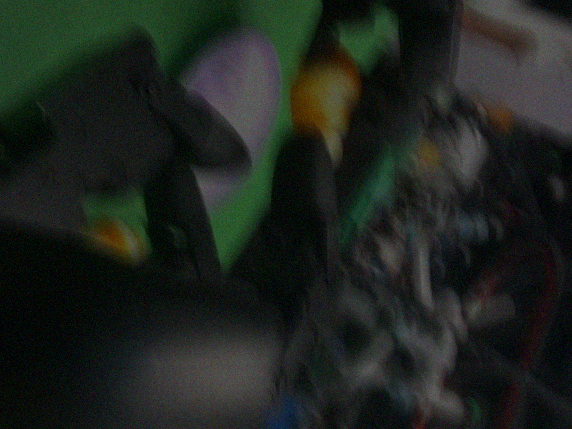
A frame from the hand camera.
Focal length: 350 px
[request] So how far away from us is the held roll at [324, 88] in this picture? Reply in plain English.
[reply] Around 9 inches.
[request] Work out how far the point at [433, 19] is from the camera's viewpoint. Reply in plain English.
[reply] Looks like 8 inches.
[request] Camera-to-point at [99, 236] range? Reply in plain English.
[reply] It's 10 inches away.
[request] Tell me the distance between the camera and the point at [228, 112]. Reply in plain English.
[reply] The camera is 13 inches from the point at [228, 112].
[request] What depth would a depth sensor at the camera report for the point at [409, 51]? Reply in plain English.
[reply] Depth: 8 inches.
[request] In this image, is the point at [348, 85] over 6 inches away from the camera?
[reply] yes
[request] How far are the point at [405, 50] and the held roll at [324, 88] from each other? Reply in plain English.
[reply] approx 2 inches
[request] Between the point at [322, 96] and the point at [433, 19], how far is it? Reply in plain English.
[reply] Looks like 3 inches.
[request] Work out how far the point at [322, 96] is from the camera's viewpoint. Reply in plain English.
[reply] 9 inches, roughly.
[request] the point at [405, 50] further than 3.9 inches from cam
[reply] yes
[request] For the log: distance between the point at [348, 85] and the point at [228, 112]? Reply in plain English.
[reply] Close to 6 inches.
